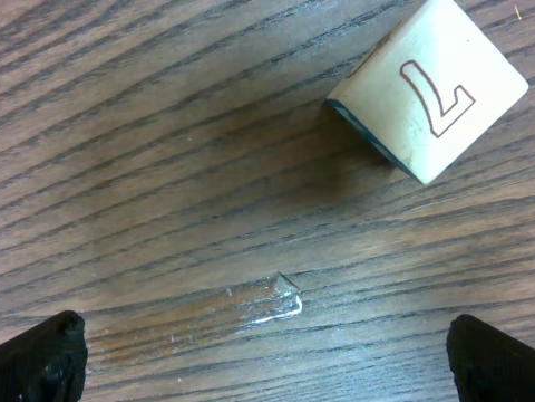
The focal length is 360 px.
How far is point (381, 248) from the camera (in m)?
0.120
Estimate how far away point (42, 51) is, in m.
0.108
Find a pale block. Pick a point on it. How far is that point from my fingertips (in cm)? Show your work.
Where the fingertips would meet: pixel (274, 332), depth ≈ 9.5 cm
Pale block: pixel (433, 85), depth ≈ 7.8 cm
Forward = object depth - fingertip depth = 7.8 - 9.5 = -1.7 cm
Right of the fingertips ≈ 3.4 cm
Down from the fingertips ≈ -5.9 cm
Straight-line distance = √(forward² + right² + down²) = √((-1.7)² + 3.4² + (-5.9)²) = 7.0 cm
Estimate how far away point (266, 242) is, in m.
0.121
